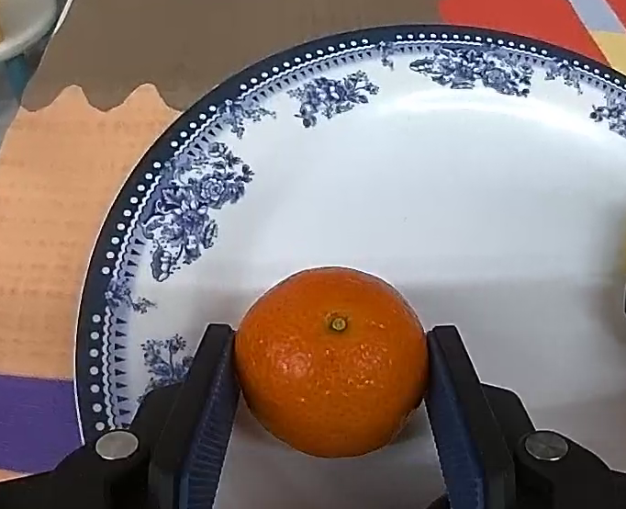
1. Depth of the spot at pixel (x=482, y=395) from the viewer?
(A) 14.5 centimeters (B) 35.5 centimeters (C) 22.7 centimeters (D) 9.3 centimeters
D
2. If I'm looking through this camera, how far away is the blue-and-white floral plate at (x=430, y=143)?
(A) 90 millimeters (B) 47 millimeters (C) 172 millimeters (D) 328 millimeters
C
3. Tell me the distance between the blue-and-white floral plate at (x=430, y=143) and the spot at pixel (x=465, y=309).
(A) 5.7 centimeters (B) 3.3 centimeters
A
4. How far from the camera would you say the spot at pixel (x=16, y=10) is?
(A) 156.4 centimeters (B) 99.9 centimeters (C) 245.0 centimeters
B
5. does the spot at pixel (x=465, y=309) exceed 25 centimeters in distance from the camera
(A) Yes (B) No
B
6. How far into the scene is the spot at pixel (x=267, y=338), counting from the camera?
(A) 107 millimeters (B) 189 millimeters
A
